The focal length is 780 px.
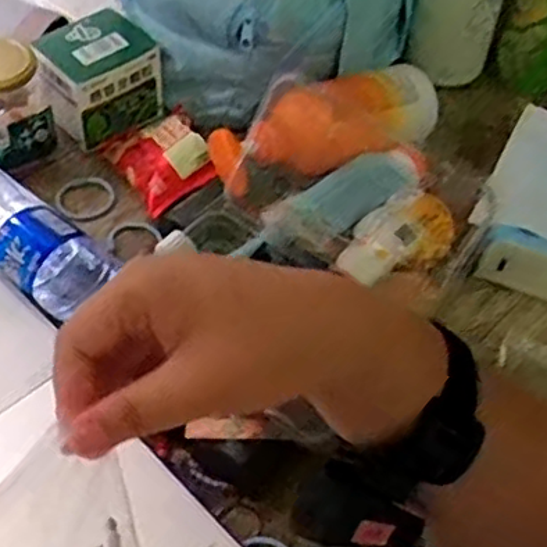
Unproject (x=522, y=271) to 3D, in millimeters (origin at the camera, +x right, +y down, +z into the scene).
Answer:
(185, -1, 603)

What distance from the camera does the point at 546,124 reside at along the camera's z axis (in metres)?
0.644

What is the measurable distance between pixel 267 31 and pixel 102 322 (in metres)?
0.387

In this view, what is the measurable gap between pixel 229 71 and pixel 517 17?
0.869 ft

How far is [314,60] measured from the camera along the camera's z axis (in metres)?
0.656

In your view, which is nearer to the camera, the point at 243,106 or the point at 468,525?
the point at 468,525

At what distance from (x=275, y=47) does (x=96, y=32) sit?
15.8 cm

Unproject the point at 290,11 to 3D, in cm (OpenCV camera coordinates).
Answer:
(1.3, -20.3, 61.8)

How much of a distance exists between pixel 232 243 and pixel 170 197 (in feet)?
0.295

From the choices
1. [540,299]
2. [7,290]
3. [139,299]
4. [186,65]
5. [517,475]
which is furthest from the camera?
[186,65]

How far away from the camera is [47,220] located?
55.7 centimetres

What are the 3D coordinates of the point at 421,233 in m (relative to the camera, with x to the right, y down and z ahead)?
(0.106, -0.028, 0.580)

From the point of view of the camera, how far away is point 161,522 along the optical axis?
454 millimetres

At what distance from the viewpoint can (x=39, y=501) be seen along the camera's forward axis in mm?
437

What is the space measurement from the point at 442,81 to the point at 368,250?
29.1 cm

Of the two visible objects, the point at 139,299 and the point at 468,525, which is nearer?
the point at 139,299

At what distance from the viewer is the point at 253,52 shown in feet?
2.123

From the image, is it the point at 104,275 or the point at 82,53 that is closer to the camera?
the point at 104,275

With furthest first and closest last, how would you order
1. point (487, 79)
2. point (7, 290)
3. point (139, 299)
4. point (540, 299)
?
point (487, 79), point (540, 299), point (7, 290), point (139, 299)

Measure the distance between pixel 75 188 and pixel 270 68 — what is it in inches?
7.54

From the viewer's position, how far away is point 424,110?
0.677m

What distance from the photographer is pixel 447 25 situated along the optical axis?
0.746 meters

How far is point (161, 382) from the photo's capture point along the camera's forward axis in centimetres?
29.6
